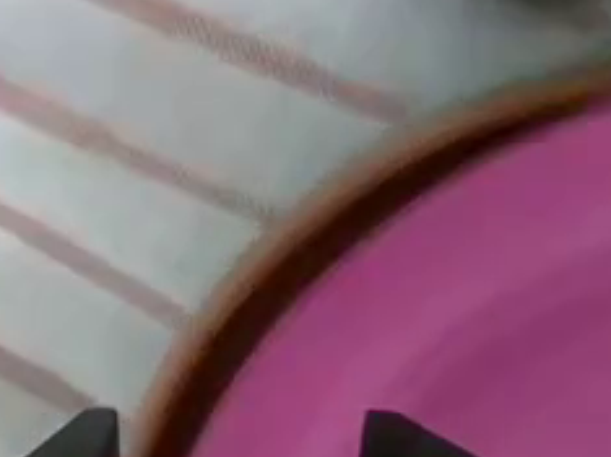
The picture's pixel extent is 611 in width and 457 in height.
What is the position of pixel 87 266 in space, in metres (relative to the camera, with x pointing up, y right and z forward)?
(-0.008, -0.050, 0.187)

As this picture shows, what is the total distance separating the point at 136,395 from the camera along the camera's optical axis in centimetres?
18.8

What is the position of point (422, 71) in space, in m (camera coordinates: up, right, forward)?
(0.031, 0.022, 0.180)

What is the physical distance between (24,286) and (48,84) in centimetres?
4.6

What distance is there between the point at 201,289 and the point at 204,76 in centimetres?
4.6

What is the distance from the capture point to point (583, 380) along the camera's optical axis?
181 millimetres

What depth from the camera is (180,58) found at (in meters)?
0.183

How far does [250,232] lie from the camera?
0.183 meters

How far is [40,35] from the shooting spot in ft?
0.600

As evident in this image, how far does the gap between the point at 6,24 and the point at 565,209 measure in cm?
12.1

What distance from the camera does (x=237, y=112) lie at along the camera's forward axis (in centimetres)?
18.3

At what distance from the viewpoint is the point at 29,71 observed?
0.184 metres

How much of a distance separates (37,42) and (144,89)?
0.026 metres

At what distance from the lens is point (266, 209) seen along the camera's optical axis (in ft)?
0.599

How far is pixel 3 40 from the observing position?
18.3cm

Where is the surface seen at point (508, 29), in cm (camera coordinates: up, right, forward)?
(3.8, 3.8, 18.0)

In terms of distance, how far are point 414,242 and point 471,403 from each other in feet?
0.131
